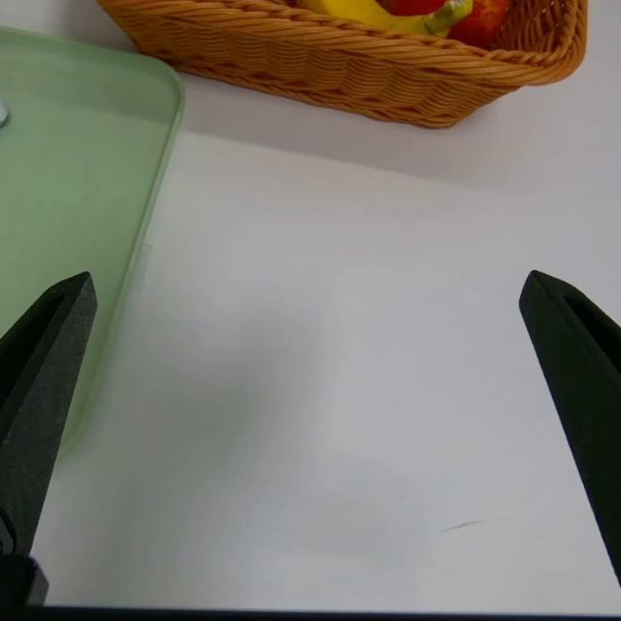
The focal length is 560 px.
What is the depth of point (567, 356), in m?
0.100
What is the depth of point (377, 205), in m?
0.345
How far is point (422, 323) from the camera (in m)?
0.319
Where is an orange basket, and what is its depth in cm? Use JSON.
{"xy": [328, 61], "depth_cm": 31.3}
